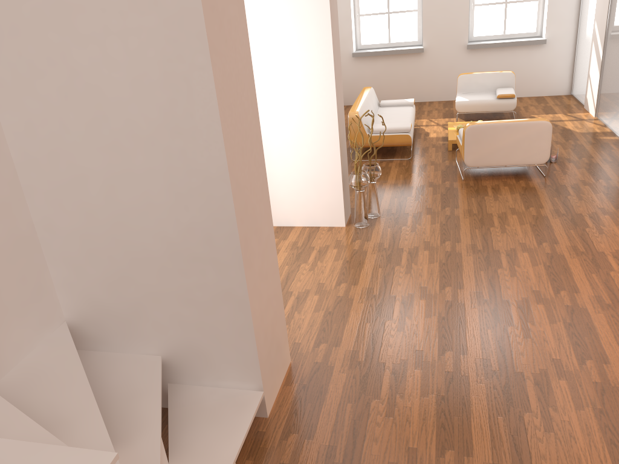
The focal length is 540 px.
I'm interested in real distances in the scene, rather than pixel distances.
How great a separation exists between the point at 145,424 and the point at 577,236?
3.84 metres

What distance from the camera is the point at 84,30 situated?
2.27 meters

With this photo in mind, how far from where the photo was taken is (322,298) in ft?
13.4

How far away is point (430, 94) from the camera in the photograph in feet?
33.8

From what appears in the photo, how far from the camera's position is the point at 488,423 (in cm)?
279

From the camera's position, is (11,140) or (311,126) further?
(311,126)

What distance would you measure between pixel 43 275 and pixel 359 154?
2.97 m

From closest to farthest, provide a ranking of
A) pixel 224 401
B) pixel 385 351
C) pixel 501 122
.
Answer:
pixel 224 401 < pixel 385 351 < pixel 501 122

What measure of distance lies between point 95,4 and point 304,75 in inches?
106

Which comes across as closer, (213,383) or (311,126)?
(213,383)

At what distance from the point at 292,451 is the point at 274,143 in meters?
3.05

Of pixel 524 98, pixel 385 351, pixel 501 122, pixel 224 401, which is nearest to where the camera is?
pixel 224 401

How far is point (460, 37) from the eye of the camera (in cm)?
975

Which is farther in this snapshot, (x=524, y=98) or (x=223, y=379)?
(x=524, y=98)

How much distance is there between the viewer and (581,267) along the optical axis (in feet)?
13.6

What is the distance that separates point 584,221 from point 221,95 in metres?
3.90

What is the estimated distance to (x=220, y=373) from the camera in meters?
2.91

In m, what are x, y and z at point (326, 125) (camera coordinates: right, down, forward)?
(0.15, -0.97, 4.88)

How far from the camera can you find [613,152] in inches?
259

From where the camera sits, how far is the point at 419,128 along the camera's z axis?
8490mm

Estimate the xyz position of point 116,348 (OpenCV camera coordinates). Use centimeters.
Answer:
(-108, 65, 301)

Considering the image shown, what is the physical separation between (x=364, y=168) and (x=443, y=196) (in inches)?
43.3

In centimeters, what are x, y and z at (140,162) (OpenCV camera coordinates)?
(-78, -32, 247)
